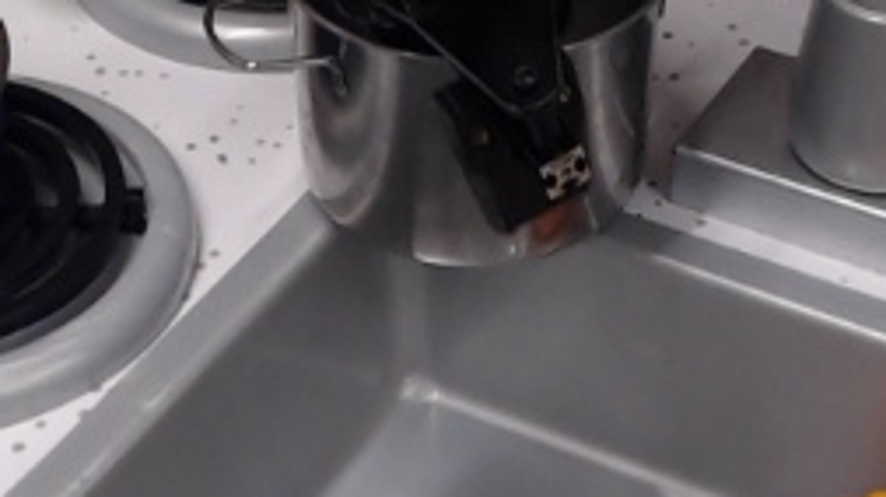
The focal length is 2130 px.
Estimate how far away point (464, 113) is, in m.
0.454
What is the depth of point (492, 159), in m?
0.463
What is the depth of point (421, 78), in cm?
51.4
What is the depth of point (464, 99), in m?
0.456
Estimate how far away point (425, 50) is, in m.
0.508
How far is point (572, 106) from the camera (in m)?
0.463
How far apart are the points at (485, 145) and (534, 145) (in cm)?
1.5
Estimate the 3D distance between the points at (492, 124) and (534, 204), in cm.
4.3
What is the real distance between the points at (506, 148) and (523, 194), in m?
0.029
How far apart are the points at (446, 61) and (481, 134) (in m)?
0.063
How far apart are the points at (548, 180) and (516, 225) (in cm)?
4.0
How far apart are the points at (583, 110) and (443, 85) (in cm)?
6.4
